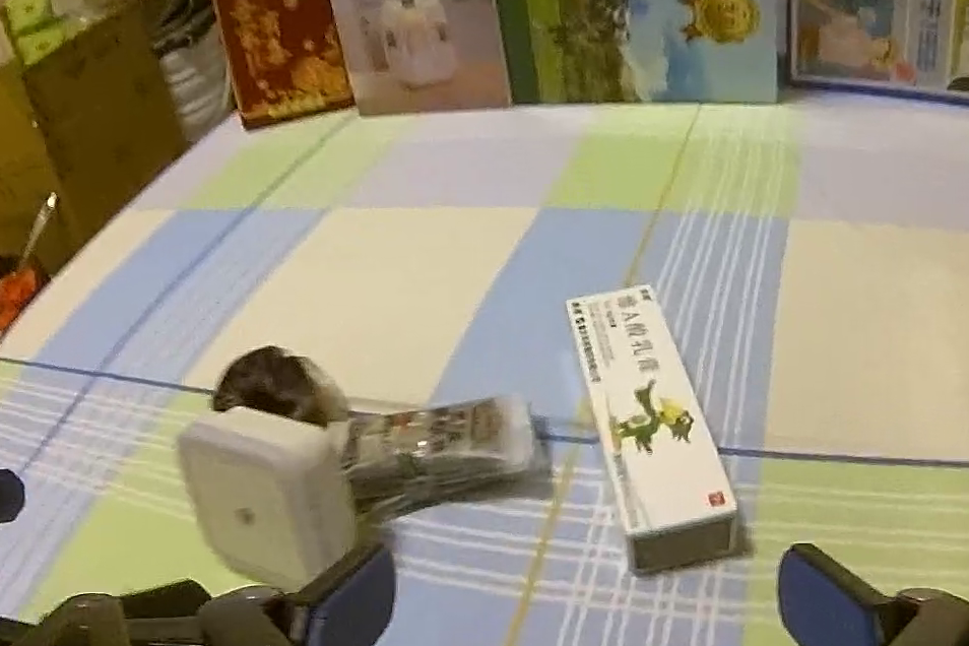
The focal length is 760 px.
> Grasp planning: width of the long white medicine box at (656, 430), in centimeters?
Around 3.8 centimeters across.
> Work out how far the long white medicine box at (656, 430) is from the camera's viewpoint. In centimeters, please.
Estimated at 27.1 centimeters.
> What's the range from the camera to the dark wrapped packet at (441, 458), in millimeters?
Roughly 282 millimeters from the viewpoint.
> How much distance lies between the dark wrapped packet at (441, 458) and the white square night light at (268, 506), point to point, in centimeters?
About 6.9 centimeters.
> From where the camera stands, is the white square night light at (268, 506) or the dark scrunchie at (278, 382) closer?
Closer: the white square night light
